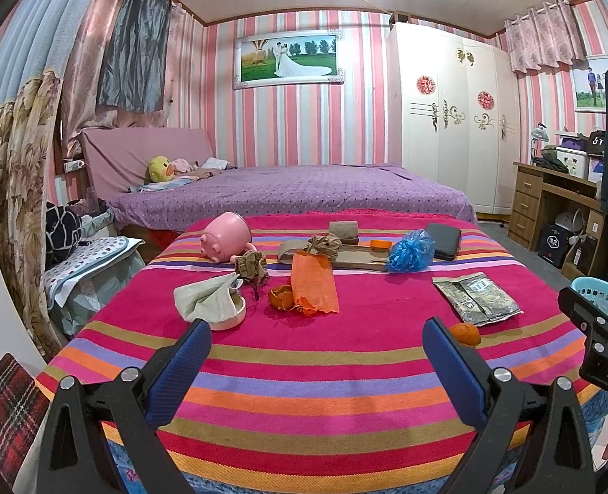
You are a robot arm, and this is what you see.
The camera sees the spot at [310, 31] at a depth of 2.35 m.
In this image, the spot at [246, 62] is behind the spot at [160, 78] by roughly 0.92 m.
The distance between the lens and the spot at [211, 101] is 2.79 m.
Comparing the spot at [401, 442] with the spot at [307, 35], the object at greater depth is the spot at [307, 35].
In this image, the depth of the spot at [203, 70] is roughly 2.61 m.
